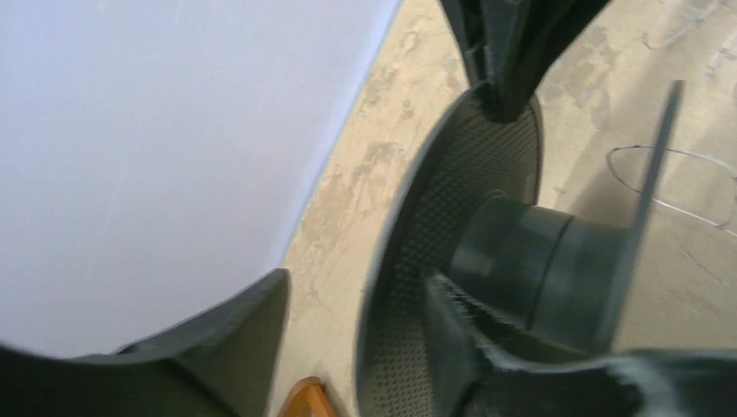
[INFO] jaw tips to the dark spool near <434, 217> forward along the tool axis: 1.8 centimeters
[INFO] lateral gap from the gripper to the dark spool near <434, 217>: 3.2 centimeters to the right
